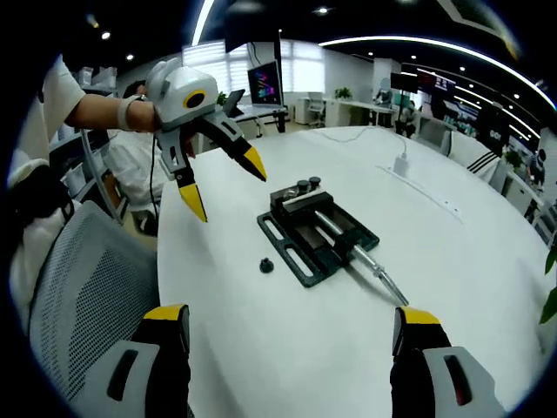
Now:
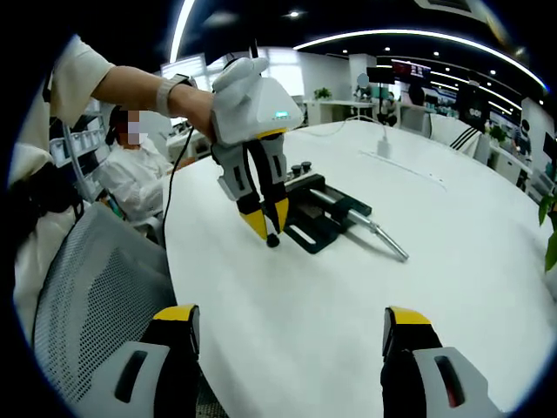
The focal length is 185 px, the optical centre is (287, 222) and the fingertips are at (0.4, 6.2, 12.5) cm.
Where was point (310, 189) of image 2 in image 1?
[315, 211]
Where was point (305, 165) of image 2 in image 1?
[314, 182]
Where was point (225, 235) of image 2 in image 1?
[219, 250]
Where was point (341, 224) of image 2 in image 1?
[343, 258]
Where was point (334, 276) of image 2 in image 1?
[327, 316]
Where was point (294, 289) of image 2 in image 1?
[283, 325]
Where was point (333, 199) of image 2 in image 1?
[339, 229]
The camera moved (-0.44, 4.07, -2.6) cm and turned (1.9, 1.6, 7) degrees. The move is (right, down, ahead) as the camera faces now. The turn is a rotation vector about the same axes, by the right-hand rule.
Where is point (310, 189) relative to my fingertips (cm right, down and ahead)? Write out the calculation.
Match in image 1: (315, 211)
Lens distortion: small
Without the rotation = (315, 211) rotated by (-1.9, -1.6, -7) degrees = (309, 214)
Disparity in y = 214 − 189 = 25 px
Pixels from centre = 214 − 222 = -8 px
Depth = (focal length × move down − pixels from centre × move ahead) ÷ disparity = (185 × 4.07 − (-8) × (-2.6)) ÷ 25 = (752.95 − 20.8) ÷ 25 = 732.15 ÷ 25 = 29.3 cm
Right of the camera = (x − centre x) × depth ÷ focal length = (310 − 287) × 29.3 ÷ 185 = 3.6 cm
Down from the camera = (y − centre y) × depth ÷ focal length = (189 − 222) × 29.3 ÷ 185 = -5.2 cm
From the fingertips = (right, down, depth) − fingertips = (3.6, -5.2, 29.3) − (0.4, 6.2, 12.5) = (3.2, -11.4, 16.8) cm
Is that point where the fingertips would close? no
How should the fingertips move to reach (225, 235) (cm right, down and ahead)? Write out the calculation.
Match in image 1: (219, 250)
Lens distortion: small
Without the rotation = (219, 250) rotated by (-1.9, -1.6, -7) degrees = (217, 265)
Disparity in y = 265 − 235 = 30 px
Pixels from centre = 265 − 222 = 43 px
Depth = (focal length × move down − pixels from centre × move ahead) ÷ disparity = (185 × 4.07 − 43 × (-2.6)) ÷ 30 = (752.95 − (-111.8)) ÷ 30 = 864.75 ÷ 30 = 28.8 cm
Right of the camera ≈ -9.9 cm
Down from the camera ≈ 2.2 cm
From the fingertips = (right, down, depth) − fingertips = (-9.9, 2.2, 28.8) − (0.4, 6.2, 12.5) = (-10.3, -4.0, 16.3) cm
Is that point where the fingertips would close? no
